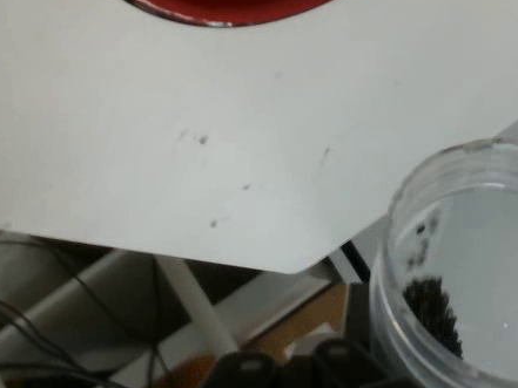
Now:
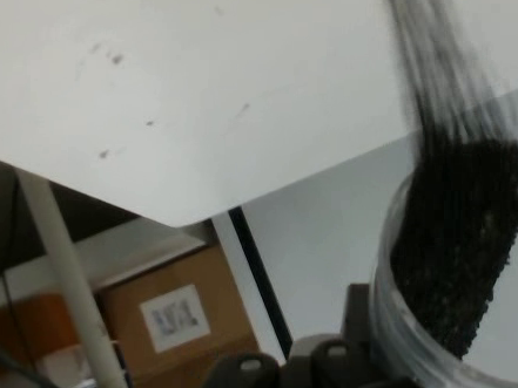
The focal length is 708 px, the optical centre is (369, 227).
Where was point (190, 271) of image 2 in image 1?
[322, 311]
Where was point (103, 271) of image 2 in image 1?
[246, 326]
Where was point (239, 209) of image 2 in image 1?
[350, 243]
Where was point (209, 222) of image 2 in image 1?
[327, 260]
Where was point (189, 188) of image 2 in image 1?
[296, 235]
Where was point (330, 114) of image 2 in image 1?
[409, 138]
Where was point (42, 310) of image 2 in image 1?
[198, 372]
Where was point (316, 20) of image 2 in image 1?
[369, 59]
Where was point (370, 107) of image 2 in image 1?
[446, 122]
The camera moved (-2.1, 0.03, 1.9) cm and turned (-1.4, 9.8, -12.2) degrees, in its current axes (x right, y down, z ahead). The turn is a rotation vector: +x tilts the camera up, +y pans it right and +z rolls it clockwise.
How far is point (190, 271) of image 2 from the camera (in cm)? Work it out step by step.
Match in image 1: (322, 311)
Lens distortion: small
Corrected for the turn = (322, 311) rotated by (1.4, -9.8, 12.2) degrees = (183, 271)
Parallax in x = 183 - 190 = -7 px, too small to triangulate
Estimated depth ≈ 126.1 cm
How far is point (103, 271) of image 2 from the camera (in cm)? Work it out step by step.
Match in image 1: (246, 326)
Lens distortion: small
Corrected for the turn = (246, 326) rotated by (1.4, -9.8, 12.2) degrees = (100, 270)
Parallax in x = 100 - 103 = -3 px, too small to triangulate
Estimated depth ≈ 115.7 cm
